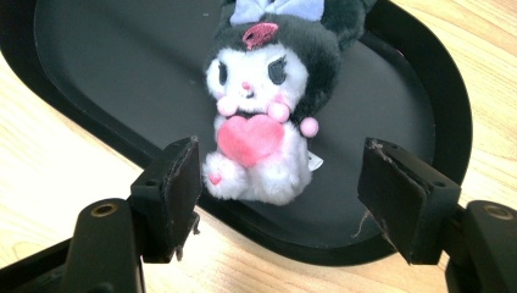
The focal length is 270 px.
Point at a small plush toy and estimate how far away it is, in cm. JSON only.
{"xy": [284, 39], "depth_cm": 12.5}
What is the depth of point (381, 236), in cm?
16.3
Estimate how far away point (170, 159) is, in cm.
8.2
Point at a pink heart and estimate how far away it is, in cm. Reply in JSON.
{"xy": [250, 137], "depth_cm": 12.3}
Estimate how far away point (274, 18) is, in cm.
12.5
